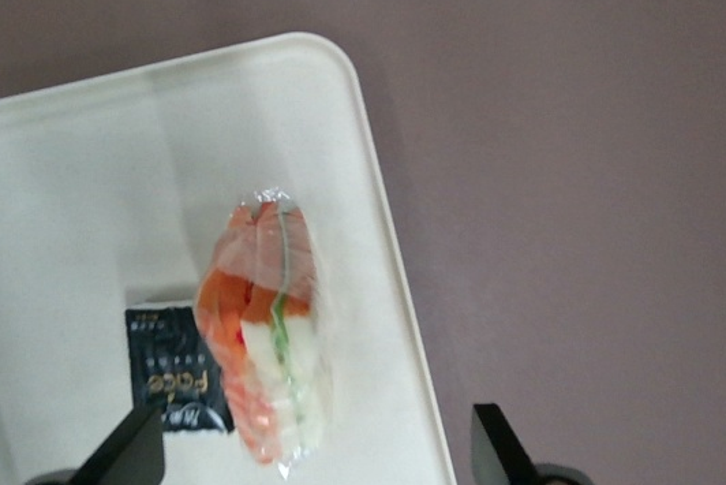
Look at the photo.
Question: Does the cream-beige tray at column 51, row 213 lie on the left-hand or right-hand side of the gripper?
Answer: left

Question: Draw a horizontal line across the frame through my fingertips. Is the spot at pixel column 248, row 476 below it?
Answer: yes

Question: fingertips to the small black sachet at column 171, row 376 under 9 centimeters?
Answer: no

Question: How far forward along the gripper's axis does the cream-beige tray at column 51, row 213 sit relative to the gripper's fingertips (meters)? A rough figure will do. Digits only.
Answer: 0.15

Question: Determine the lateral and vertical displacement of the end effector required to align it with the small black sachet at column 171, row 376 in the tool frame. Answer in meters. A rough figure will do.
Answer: 0.09 to the left / 0.04 down

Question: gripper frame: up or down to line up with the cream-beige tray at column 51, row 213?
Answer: up

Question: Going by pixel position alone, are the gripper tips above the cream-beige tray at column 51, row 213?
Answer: no

